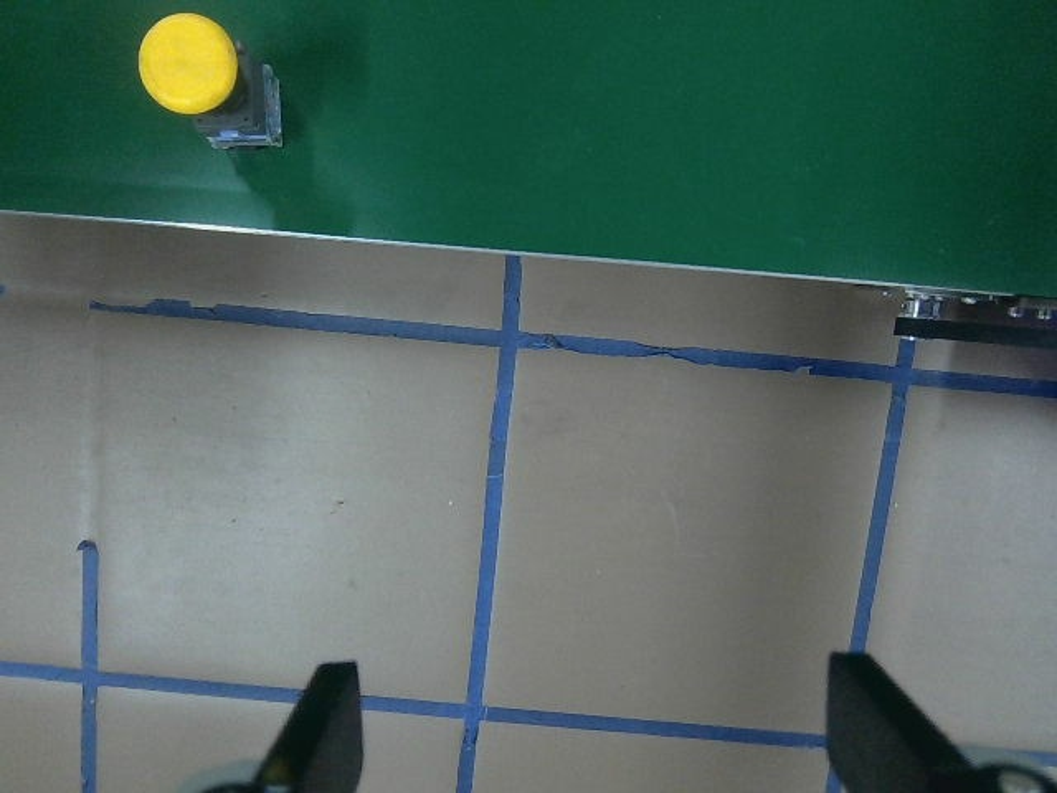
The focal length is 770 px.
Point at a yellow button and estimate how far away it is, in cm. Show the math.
Position in the image: (189, 61)
Endpoints: (139, 63), (236, 63)
Span in the image = 236 − 139 = 97 px
Actual span ≈ 3.9 cm
Distance = focal length × actual span / span in the image = 770 × 3.9 / 97 = 31.0 cm
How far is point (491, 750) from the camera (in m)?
0.495
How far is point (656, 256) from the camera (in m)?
0.381
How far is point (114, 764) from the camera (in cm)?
49.6
